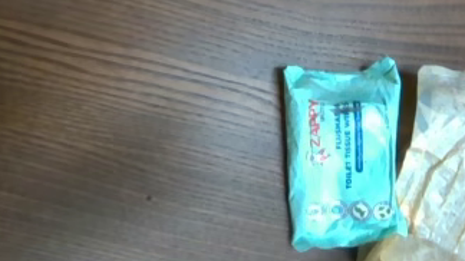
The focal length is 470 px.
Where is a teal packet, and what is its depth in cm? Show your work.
Location: (340, 103)
Edge pixels: (341, 73), (349, 246)
Size in pixels = √((349 - 341)² + (246 - 73)²) = 173 px
Actual size ≈ 12.0 cm
Depth = focal length × actual size / size in pixels = 470 × 12.0 / 173 = 32.6 cm
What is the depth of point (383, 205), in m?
0.313
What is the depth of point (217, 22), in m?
0.317
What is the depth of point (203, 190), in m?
0.327
